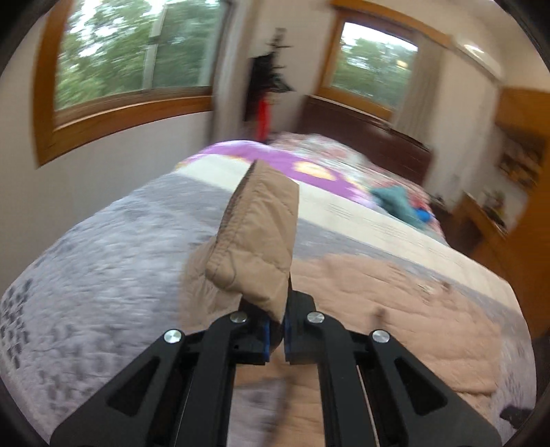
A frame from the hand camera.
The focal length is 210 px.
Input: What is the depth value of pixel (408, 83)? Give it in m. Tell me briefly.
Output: The distance between the lens and pixel (408, 83) is 1.682 m.
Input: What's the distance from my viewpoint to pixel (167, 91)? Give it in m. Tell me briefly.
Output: Pixel (167, 91) has a depth from the camera of 1.101 m.
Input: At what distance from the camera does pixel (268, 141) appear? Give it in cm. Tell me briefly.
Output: The z-distance from the camera to pixel (268, 141) is 209.3 cm.
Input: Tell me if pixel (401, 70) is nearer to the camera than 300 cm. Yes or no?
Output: Yes
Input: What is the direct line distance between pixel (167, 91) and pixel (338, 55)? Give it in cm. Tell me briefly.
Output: The segment joining pixel (167, 91) and pixel (338, 55) has a length of 211.0 cm.
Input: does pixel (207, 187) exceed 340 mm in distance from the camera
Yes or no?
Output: Yes
